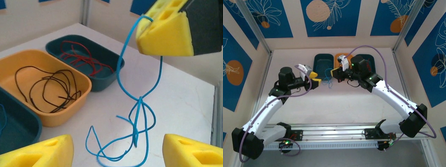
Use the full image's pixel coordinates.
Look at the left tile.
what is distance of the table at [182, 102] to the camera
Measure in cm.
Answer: It's about 54.6 cm away.
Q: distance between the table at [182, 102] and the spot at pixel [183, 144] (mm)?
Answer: That's roughly 513 mm.
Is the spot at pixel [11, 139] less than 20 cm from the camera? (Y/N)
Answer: N
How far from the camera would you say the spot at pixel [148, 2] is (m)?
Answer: About 0.694 m from the camera.
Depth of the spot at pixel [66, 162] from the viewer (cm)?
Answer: Maybe 8.4 cm.
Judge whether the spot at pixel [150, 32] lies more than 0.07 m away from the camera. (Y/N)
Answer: Y
